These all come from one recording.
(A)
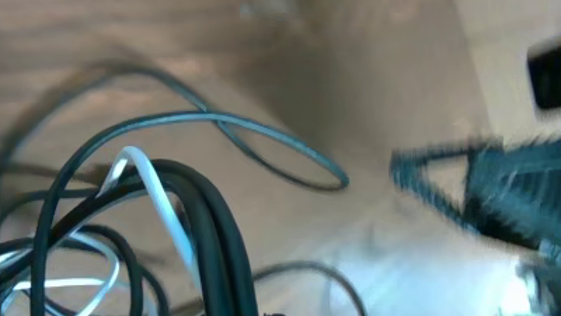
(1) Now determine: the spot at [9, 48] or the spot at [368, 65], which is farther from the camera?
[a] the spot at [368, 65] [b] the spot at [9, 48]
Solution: [a]
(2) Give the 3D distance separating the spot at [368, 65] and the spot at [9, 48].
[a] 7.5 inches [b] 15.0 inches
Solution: [b]
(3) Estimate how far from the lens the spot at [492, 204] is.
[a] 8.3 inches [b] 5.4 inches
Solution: [a]
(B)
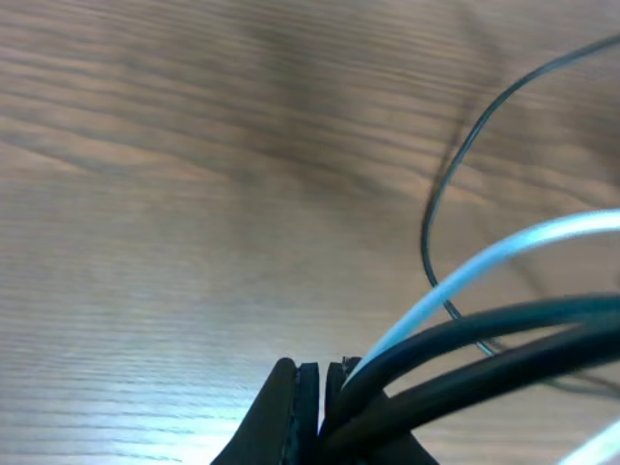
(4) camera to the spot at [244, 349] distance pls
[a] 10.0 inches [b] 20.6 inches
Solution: [a]
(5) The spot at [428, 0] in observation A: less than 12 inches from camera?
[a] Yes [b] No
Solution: [b]
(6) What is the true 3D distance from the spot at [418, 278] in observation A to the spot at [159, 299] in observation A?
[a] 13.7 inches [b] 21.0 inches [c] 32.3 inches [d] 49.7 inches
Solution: [a]
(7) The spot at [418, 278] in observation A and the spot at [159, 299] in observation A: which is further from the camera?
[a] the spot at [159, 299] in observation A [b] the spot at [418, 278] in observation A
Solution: [b]
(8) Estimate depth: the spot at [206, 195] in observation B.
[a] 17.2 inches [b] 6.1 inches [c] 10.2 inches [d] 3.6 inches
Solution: [c]
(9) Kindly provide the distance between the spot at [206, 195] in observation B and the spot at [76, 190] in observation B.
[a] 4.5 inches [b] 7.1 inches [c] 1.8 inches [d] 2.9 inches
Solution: [d]
